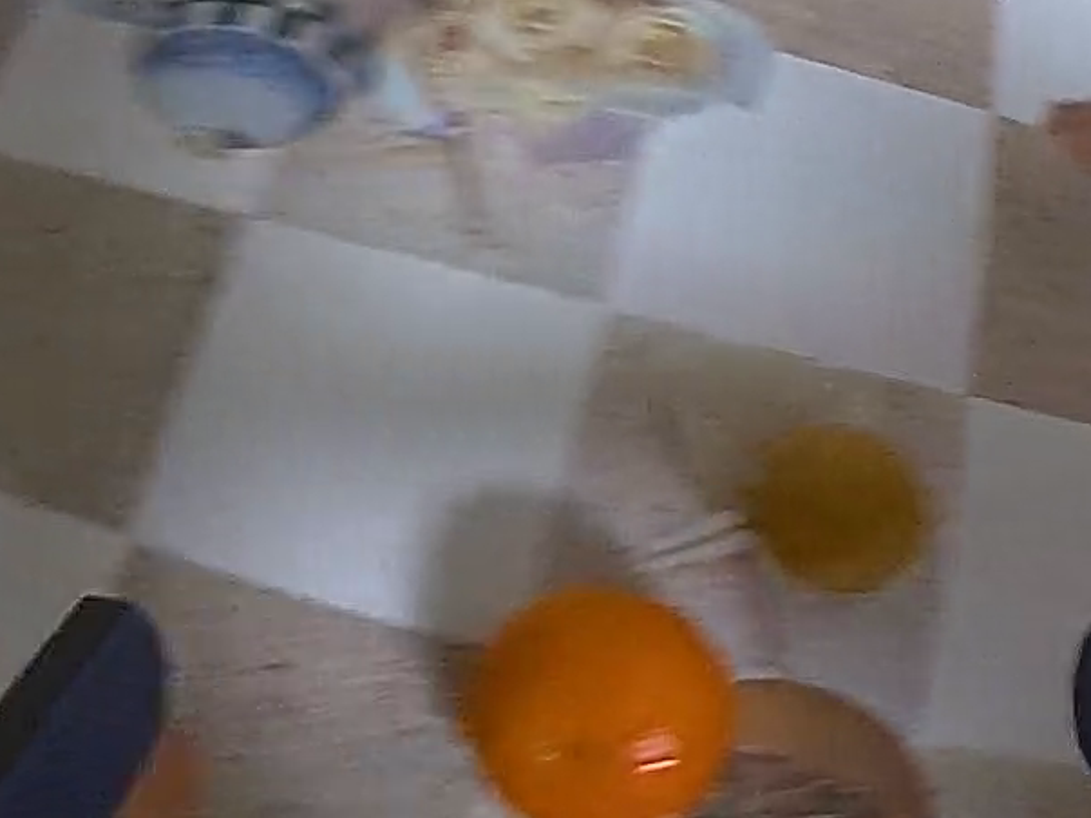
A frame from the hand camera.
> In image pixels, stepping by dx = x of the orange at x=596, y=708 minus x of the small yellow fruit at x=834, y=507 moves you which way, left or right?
left
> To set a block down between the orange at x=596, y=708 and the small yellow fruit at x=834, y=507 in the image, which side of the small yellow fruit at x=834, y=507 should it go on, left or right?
left
